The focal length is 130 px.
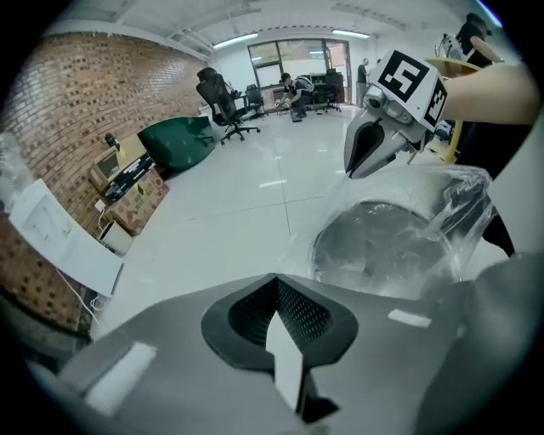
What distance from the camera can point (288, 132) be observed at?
164.9 cm

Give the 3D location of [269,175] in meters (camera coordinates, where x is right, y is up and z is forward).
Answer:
(-0.039, 0.268, 0.900)

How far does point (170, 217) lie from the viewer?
32.27 inches

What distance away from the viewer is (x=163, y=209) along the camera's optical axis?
3.089 ft

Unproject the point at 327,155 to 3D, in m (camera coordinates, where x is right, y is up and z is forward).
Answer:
(0.436, 0.466, 0.960)

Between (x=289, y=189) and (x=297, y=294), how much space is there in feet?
2.286

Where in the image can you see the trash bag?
(459, 200)

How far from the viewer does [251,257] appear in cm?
49.4

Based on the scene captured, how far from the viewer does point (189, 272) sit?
0.492 metres

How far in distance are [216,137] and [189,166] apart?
38.52 inches

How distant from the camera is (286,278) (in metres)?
0.099

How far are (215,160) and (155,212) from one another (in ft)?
3.003

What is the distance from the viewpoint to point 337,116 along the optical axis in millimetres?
2137

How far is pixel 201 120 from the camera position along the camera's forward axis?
4.987ft

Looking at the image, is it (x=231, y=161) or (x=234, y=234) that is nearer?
(x=234, y=234)

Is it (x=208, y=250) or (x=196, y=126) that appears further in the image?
(x=196, y=126)

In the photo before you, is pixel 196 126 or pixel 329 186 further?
pixel 196 126

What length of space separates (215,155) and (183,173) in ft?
1.640
